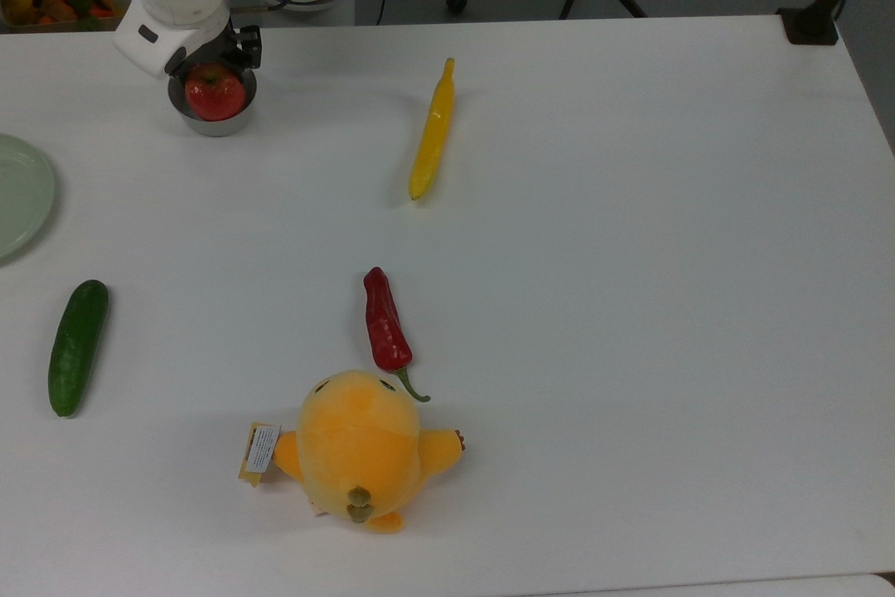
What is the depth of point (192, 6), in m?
0.721
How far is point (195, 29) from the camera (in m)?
0.751
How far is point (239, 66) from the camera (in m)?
0.919
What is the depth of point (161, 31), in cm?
75.1
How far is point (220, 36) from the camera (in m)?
0.811
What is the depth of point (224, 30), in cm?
81.6
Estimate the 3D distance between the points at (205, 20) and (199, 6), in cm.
2.2
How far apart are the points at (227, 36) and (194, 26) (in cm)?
8.8
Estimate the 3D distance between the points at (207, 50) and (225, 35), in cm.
2.8
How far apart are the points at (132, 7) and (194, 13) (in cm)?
7.3
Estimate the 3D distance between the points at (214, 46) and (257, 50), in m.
0.077
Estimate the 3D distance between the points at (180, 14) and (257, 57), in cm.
18.3
